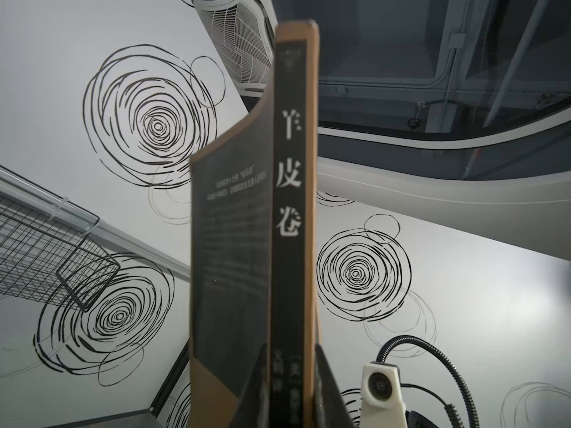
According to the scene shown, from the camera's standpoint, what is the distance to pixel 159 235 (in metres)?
0.69

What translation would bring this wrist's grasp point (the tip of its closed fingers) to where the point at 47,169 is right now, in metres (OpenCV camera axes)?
(-0.455, -0.131, 0.377)

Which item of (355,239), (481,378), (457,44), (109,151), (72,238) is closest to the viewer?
(72,238)

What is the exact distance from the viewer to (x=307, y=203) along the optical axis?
0.06 metres

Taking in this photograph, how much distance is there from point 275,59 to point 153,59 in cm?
65.1

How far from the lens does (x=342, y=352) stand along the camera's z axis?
2.390 ft

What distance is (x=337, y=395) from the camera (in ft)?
0.20

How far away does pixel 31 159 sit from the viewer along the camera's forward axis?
449 mm

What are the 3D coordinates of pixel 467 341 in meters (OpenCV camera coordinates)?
(0.502, 0.328, 0.639)

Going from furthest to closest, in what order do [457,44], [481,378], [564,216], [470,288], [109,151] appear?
[564,216], [457,44], [470,288], [481,378], [109,151]

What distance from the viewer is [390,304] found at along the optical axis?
74.6 cm

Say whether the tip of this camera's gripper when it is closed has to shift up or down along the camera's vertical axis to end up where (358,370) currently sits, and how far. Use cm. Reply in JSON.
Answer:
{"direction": "down", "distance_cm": 38.0}

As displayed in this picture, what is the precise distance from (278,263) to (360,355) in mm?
785

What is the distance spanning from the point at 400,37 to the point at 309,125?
2710 millimetres

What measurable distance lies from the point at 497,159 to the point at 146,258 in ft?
8.70

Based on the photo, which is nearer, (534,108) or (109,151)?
(109,151)

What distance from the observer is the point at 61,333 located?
1.852ft

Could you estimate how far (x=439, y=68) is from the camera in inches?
72.35

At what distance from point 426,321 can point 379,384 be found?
58.3cm

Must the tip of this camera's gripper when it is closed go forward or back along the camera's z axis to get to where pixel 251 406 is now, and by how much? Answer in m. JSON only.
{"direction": "back", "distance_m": 0.034}

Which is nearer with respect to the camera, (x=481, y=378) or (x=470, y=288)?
(x=481, y=378)

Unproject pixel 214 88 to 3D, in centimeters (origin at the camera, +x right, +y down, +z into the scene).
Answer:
(-20.7, -34.2, 71.1)

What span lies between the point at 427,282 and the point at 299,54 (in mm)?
844

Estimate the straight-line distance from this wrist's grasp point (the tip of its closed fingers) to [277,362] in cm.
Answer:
3.4

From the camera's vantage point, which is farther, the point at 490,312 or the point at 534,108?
the point at 534,108

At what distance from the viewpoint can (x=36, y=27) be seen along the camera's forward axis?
1.366 feet

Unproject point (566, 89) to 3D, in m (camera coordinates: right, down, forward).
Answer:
(1.830, -0.760, 1.523)
